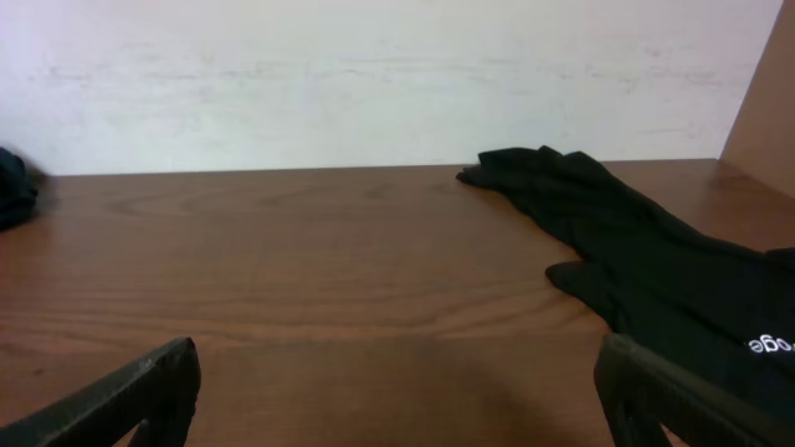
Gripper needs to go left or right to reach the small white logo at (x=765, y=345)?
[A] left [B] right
B
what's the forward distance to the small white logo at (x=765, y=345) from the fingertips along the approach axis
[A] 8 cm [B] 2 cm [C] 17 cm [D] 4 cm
C
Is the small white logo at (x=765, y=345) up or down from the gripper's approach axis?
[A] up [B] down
B
